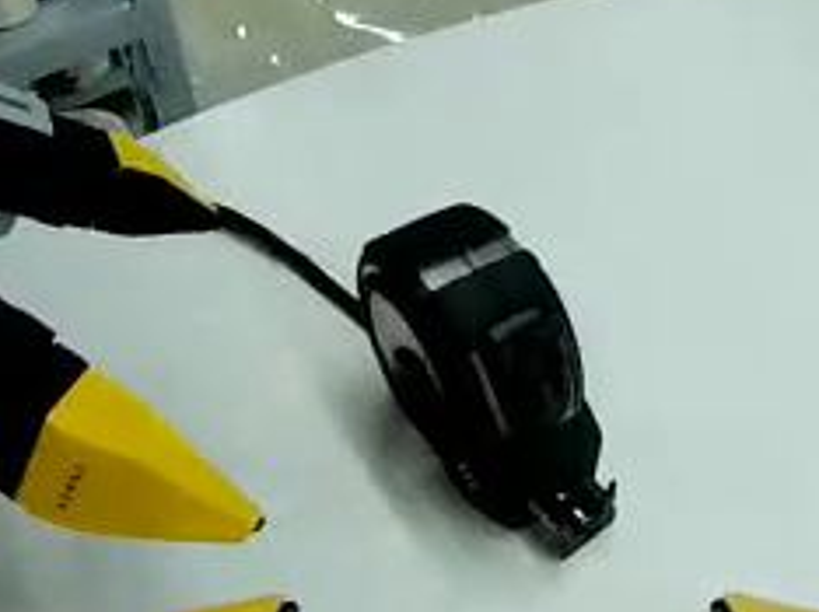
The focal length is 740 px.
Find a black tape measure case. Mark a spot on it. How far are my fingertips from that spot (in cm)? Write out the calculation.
Where the fingertips would meet: pixel (537, 597), depth ≈ 12.5 cm
Black tape measure case: pixel (467, 312), depth ≈ 20.7 cm
Forward = object depth - fingertip depth = 20.7 - 12.5 = 8.2 cm
Right of the fingertips ≈ -1.8 cm
Down from the fingertips ≈ -4.7 cm
Distance = sqrt(forward^2 + right^2 + down^2) = sqrt(8.2^2 + (-1.8)^2 + (-4.7)^2) = 9.6 cm
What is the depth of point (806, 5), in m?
0.61
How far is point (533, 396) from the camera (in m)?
0.21
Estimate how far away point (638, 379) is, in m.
0.29
